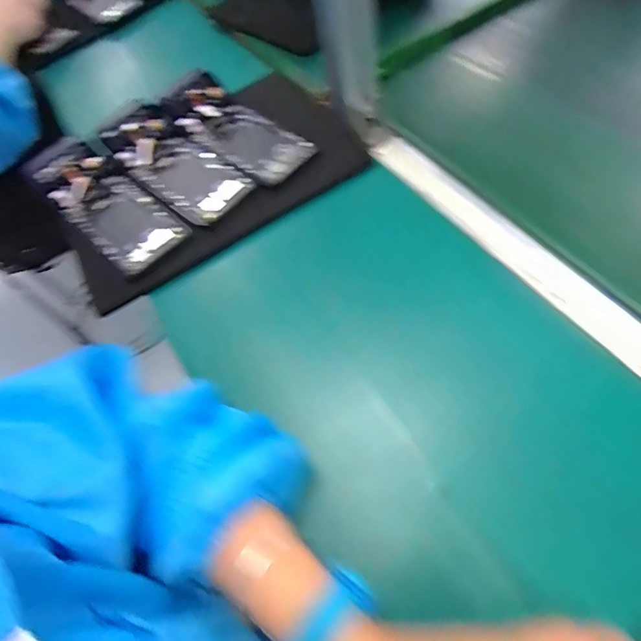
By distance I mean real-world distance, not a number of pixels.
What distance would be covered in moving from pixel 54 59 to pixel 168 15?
0.747ft

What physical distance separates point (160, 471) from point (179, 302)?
10.36 inches

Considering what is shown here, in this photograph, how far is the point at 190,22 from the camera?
2.989 feet

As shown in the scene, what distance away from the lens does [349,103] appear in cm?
48.3

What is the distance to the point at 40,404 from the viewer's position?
0.259 metres

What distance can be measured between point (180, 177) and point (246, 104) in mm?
147

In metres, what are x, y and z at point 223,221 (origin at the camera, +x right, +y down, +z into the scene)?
(-0.107, -0.109, 0.481)

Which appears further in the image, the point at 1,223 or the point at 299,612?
the point at 1,223

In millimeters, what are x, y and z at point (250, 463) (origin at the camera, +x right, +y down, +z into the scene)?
(-45, 91, 278)

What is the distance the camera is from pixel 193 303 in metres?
0.496

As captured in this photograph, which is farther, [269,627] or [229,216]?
[229,216]

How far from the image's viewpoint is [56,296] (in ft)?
3.637

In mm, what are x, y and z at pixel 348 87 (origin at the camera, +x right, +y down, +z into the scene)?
(30, -253, 474)

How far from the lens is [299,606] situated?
238mm

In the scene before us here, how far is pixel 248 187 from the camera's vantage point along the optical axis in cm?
49.6

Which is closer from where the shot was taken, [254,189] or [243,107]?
[254,189]

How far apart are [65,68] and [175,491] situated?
90.0cm

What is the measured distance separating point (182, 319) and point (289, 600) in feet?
1.104

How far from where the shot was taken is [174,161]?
1.756 feet

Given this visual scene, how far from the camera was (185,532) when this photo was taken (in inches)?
9.97

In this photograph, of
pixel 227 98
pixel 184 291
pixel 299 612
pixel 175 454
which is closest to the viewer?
pixel 299 612

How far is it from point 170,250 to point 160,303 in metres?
0.058

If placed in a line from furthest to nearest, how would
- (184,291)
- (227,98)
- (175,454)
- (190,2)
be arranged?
(190,2) → (227,98) → (184,291) → (175,454)
